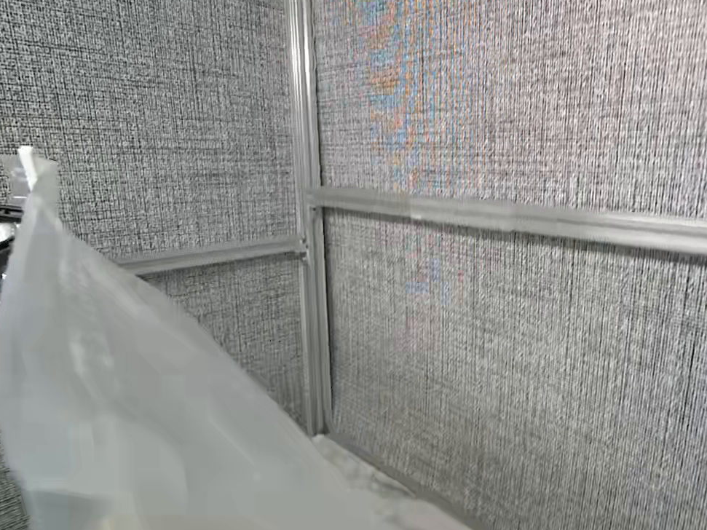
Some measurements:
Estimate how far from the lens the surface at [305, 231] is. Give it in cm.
It's about 101.9 cm away.

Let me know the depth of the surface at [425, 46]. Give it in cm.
It's 73.7 cm away.

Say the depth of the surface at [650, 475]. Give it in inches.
Looks like 19.9 in.

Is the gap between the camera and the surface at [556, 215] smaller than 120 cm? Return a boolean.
True

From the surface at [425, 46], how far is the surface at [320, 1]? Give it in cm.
Around 29.7 cm.

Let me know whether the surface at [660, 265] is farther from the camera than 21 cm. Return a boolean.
True

